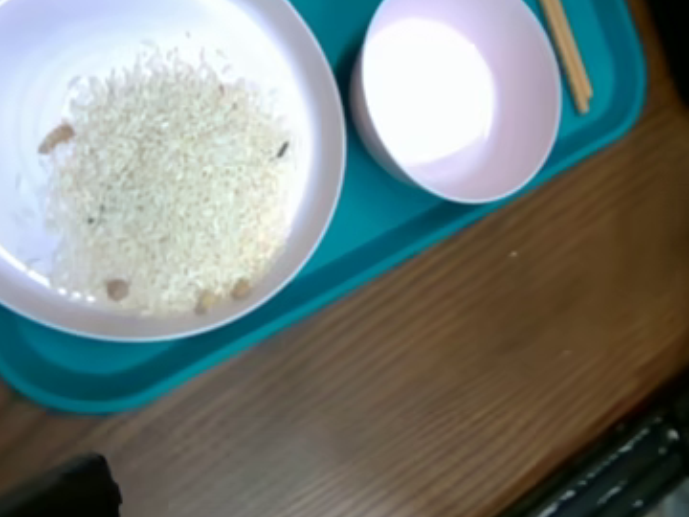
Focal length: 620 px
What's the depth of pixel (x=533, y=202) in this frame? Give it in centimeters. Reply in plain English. Pixel (x=533, y=202) sits about 38.8 cm away.
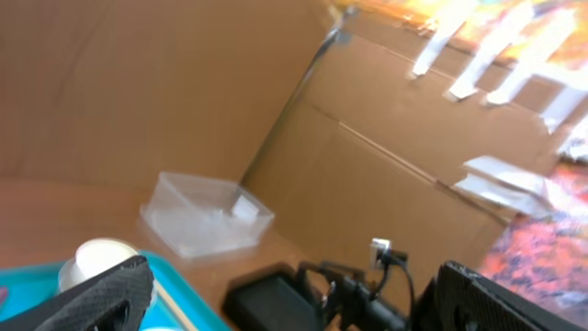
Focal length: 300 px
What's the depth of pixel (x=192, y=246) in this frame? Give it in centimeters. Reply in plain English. Pixel (x=192, y=246) sits about 62.9 cm away.
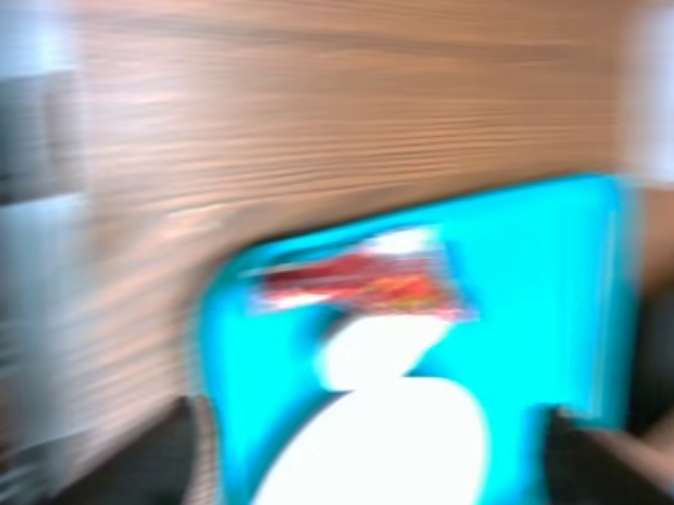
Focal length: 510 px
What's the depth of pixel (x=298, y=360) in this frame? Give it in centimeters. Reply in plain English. Pixel (x=298, y=360) sits about 30.5 cm away.
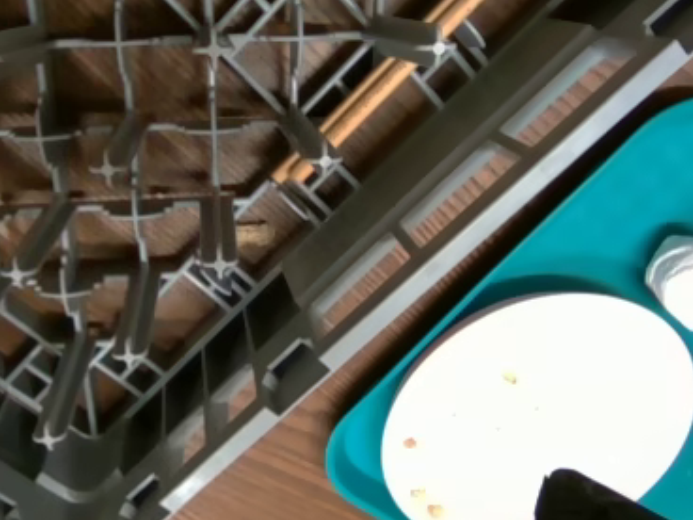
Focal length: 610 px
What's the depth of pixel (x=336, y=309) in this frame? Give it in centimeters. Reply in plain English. Pixel (x=336, y=309) sits about 26.9 cm away.
